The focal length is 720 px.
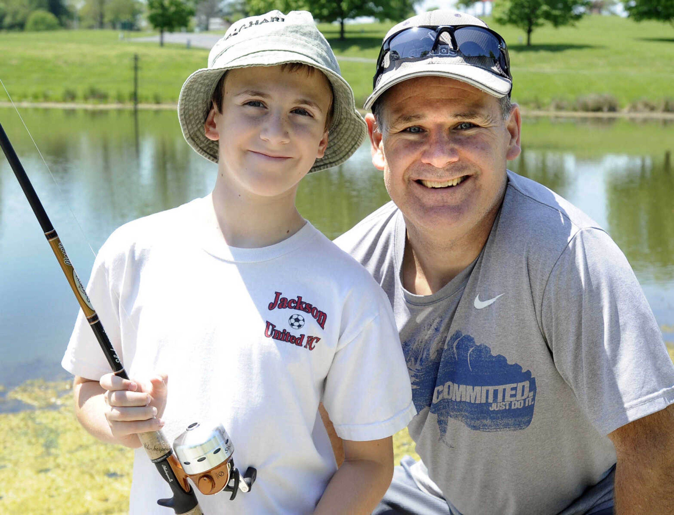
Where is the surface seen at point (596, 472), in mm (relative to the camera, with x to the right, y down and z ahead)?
(816, 676, 2262)

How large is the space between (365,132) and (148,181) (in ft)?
32.3

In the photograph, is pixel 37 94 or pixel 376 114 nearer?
pixel 376 114

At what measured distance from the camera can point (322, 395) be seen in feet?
6.19

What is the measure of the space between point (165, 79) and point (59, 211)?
23012mm

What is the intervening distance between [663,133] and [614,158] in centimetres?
590

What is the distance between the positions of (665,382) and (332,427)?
935 mm

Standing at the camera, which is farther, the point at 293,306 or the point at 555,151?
the point at 555,151

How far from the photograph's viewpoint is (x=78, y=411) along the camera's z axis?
193 centimetres

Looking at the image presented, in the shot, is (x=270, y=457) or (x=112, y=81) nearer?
(x=270, y=457)

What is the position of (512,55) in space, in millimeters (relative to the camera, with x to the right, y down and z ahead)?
(9548, -11004, 39062)

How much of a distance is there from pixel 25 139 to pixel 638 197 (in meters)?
12.2

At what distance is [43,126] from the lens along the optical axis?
1886 cm

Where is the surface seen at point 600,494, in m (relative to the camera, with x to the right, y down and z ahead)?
(0.82, 0.73, 2.23)

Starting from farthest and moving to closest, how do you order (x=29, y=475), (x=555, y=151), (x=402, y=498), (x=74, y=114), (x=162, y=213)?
(x=74, y=114) > (x=555, y=151) > (x=29, y=475) > (x=402, y=498) > (x=162, y=213)

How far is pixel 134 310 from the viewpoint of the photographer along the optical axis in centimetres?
191

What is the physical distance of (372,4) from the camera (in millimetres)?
50062

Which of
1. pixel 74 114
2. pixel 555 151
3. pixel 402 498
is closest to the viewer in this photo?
pixel 402 498

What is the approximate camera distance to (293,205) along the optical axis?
6.43 feet

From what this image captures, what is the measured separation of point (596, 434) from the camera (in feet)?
7.22

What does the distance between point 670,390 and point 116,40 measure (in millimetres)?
50638

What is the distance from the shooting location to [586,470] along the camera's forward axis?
88.5 inches

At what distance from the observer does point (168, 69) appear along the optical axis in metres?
32.0
